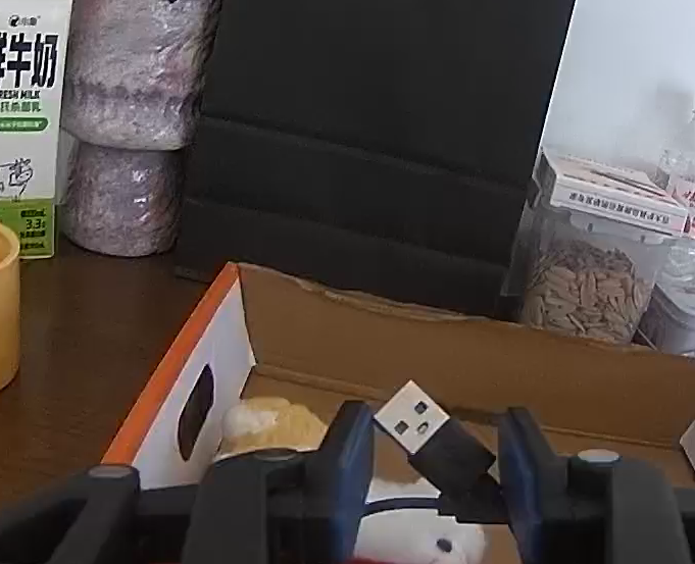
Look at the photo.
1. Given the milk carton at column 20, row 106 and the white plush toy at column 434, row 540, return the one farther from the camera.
That's the milk carton.
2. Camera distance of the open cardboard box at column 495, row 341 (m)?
That's 0.451 m.
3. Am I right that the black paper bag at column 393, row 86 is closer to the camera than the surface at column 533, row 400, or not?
Nope
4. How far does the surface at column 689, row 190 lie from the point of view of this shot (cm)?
Close to 60.8 cm.
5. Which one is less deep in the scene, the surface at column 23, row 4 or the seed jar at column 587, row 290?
The surface at column 23, row 4, I think.
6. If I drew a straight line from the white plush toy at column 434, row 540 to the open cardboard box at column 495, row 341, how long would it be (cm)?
That's roughly 18.0 cm.
